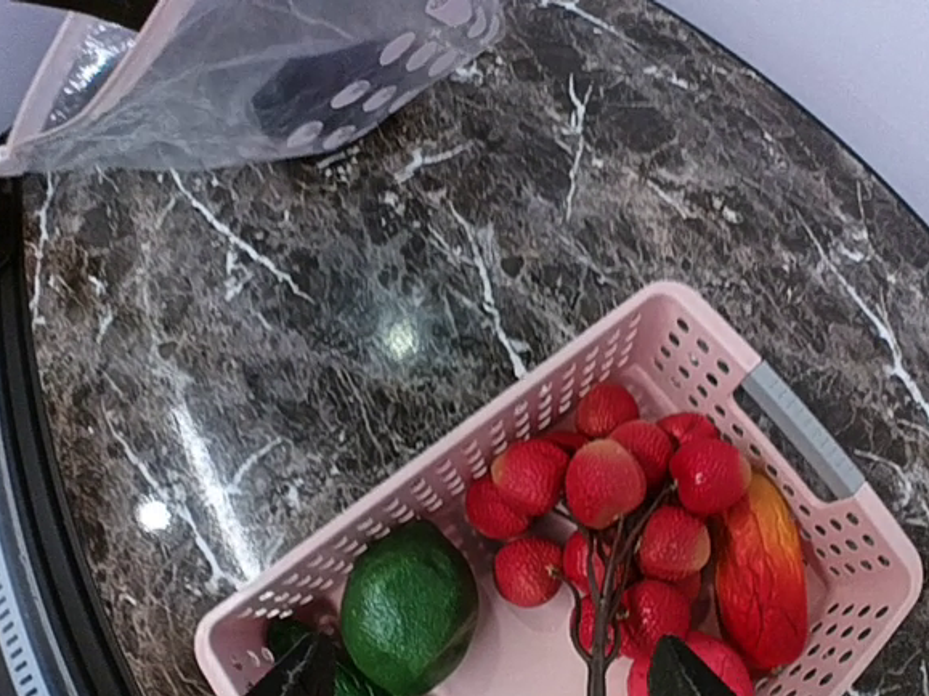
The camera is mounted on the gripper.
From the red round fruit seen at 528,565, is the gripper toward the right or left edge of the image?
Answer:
left
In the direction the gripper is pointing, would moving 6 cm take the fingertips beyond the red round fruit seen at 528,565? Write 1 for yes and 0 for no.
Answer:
0
